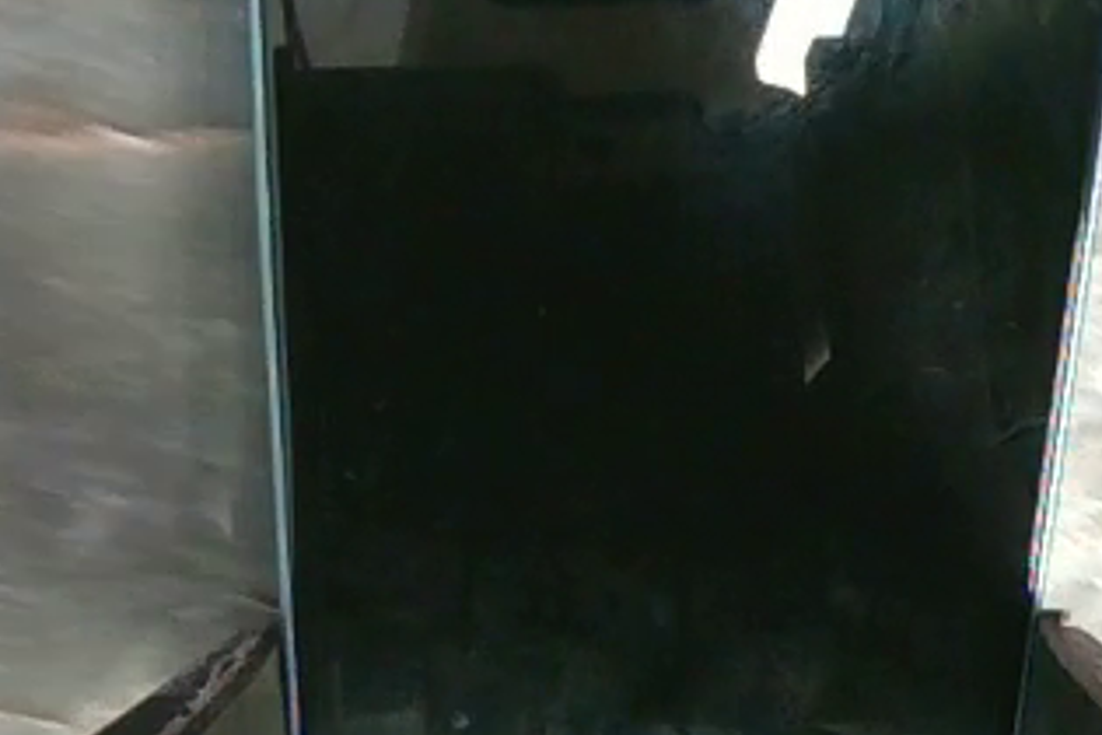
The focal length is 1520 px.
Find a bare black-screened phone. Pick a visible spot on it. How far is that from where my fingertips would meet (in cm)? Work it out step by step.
Where the fingertips would meet: pixel (664, 666), depth ≈ 14.9 cm
Bare black-screened phone: pixel (680, 334), depth ≈ 13.0 cm
Forward = object depth - fingertip depth = 13.0 - 14.9 = -1.9 cm
Right of the fingertips ≈ 0.2 cm
Down from the fingertips ≈ -3.1 cm
Distance = √(forward² + right² + down²) = √((-1.9)² + 0.2² + (-3.1)²) = 3.6 cm
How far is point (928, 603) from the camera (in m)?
0.142
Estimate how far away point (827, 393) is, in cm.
13.3
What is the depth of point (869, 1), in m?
0.122
